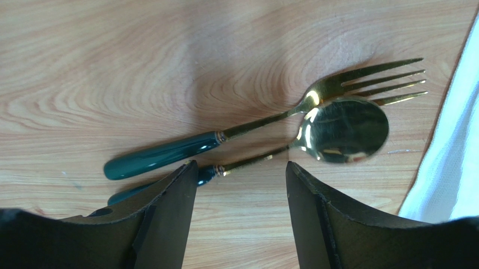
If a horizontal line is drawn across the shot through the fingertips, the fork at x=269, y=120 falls above it.
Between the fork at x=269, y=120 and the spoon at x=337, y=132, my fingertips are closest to the fork.
